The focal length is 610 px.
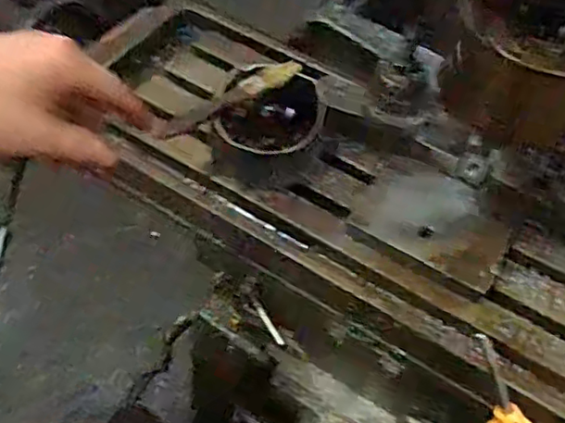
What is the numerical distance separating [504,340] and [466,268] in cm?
6.5

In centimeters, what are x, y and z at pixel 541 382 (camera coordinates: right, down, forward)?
(20.6, 13.7, 49.0)

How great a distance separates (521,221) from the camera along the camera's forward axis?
556 mm

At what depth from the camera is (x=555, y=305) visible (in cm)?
52.0

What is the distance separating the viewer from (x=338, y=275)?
551mm

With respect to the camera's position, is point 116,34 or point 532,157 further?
point 116,34

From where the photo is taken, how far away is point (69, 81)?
1.054 ft

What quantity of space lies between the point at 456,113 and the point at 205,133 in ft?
0.759

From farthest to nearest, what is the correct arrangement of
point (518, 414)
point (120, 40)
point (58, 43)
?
point (120, 40), point (518, 414), point (58, 43)

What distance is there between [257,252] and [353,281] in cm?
11.1

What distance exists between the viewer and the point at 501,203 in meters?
0.560

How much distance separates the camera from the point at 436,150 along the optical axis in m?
0.559

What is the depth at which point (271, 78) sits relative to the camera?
584 millimetres

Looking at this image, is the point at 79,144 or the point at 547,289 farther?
the point at 547,289

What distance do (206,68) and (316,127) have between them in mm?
189

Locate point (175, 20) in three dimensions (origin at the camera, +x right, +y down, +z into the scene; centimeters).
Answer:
(-13.1, -23.4, 74.7)

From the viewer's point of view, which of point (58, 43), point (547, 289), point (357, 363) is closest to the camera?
point (58, 43)

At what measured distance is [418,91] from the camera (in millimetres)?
546

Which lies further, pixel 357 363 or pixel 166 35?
pixel 166 35

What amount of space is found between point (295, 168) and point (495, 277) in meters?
0.204

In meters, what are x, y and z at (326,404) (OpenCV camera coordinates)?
(0.045, 0.199, 0.630)

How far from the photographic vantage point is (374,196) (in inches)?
21.32
